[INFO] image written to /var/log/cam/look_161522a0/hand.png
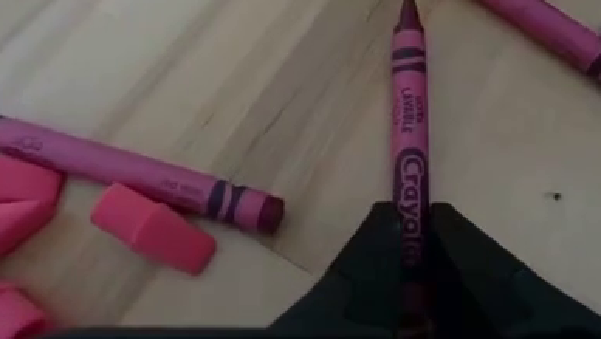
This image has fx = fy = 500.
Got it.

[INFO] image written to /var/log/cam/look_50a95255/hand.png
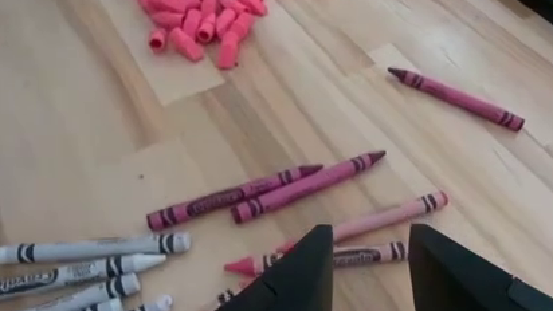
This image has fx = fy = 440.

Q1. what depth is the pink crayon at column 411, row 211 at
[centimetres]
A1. 21.6 centimeters

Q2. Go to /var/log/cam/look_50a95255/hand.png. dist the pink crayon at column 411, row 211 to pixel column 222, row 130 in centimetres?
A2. 11.5 centimeters

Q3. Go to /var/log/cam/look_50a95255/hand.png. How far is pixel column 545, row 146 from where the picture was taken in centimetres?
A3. 24.3 centimeters

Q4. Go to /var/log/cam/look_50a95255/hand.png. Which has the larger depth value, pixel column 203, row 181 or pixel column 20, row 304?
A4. Pixel column 203, row 181

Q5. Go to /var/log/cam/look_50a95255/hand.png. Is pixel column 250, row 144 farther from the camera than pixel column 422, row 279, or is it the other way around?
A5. Pixel column 250, row 144

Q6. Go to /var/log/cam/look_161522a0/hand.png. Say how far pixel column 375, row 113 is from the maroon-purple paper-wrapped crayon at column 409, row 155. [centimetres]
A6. 1.6 centimeters

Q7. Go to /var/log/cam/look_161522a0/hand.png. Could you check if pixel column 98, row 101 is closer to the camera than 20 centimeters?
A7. Yes

